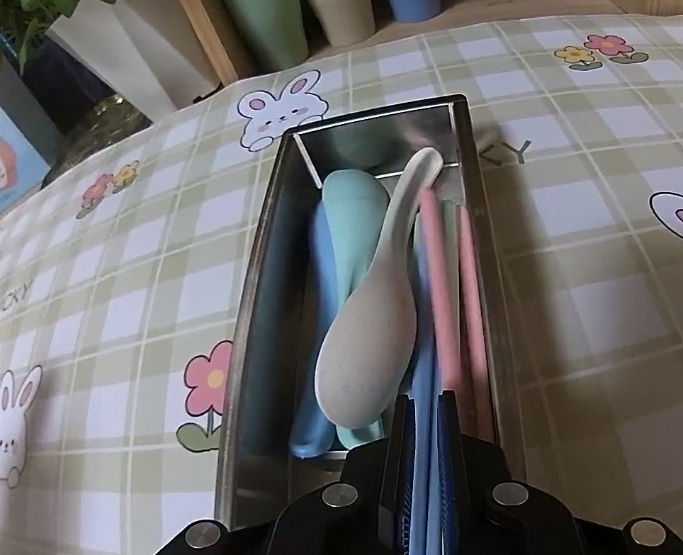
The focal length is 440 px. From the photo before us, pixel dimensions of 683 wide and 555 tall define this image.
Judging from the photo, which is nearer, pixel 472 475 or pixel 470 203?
pixel 472 475

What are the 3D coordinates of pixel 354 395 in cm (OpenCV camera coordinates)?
(0.4, 3.9, 14.2)

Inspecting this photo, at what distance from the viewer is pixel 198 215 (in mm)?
281

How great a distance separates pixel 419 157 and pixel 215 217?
13.4 centimetres

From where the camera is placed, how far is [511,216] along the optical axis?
19.9cm

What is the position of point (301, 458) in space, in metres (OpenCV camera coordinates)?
(-0.018, 0.070, 0.162)

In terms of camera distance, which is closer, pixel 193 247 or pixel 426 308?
pixel 426 308

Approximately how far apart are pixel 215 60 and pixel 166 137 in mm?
84

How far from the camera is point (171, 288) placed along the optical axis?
0.817 ft

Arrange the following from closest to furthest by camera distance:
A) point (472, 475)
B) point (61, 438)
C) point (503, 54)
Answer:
1. point (472, 475)
2. point (61, 438)
3. point (503, 54)

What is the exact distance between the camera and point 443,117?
0.678ft

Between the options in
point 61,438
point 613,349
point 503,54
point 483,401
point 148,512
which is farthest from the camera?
point 503,54

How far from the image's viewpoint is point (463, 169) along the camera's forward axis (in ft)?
0.56

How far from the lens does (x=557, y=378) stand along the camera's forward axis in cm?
14.9

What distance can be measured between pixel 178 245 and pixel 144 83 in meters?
0.25

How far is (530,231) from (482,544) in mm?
158

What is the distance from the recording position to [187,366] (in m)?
0.21

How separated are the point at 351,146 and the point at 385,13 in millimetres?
303

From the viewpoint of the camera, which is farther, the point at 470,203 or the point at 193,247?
the point at 193,247

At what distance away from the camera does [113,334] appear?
24.7 cm

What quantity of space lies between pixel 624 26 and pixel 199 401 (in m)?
0.43

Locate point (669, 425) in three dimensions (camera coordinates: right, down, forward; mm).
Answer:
(119, 54, 121)

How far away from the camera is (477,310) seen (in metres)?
0.14
